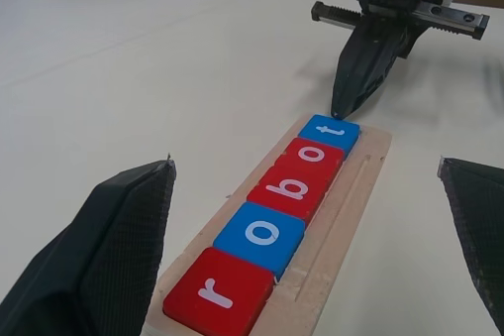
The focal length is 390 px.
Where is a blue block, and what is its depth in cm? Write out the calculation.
Position in the image: (260, 235)
Edge pixels: (230, 219), (294, 251)
Size in the image = √((294 − 230)² + (251 − 219)²) = 72 px
Actual size ≈ 3.2 cm
Distance = focal length × actual size ÷ size in the image = 390 × 3.2 ÷ 72 = 17.3 cm
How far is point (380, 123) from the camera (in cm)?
26.6
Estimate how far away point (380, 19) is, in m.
0.268
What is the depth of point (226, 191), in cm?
20.5
